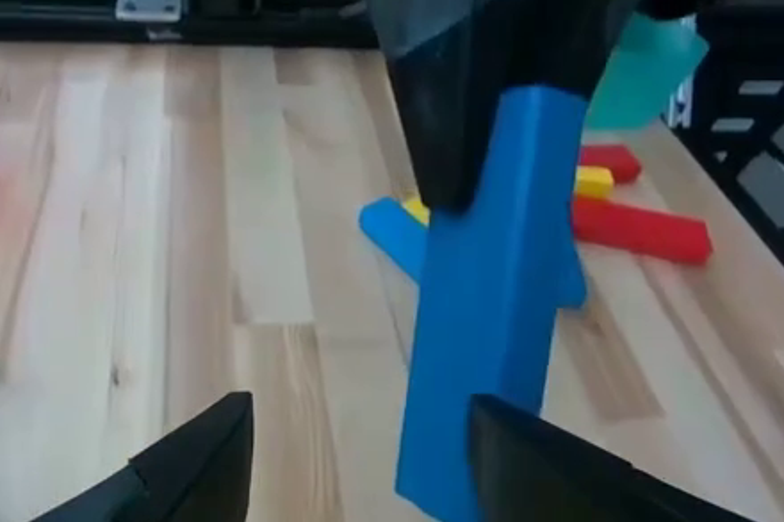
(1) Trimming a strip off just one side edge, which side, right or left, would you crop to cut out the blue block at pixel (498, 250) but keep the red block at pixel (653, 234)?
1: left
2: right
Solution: 1
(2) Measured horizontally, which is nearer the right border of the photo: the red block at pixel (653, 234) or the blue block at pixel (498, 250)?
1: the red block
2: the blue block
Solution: 1
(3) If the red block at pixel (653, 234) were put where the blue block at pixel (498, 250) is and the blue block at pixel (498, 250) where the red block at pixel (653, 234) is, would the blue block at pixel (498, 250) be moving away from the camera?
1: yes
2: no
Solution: 1
